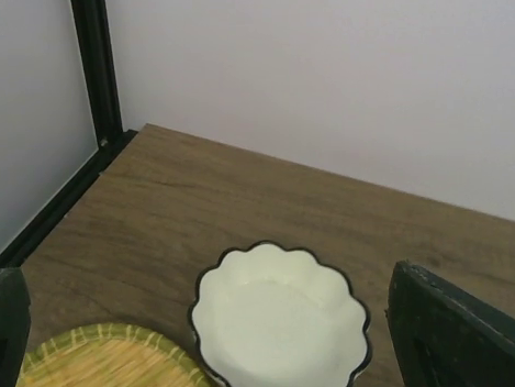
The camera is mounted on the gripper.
To center the cream scalloped-rim bowl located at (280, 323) on the tool axis, the gripper moves 2 inches to the right and 9 inches down.
With respect to the fingers, the woven plate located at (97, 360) is located on the left.
The approach depth from the fingertips to the woven plate is about 6 inches.
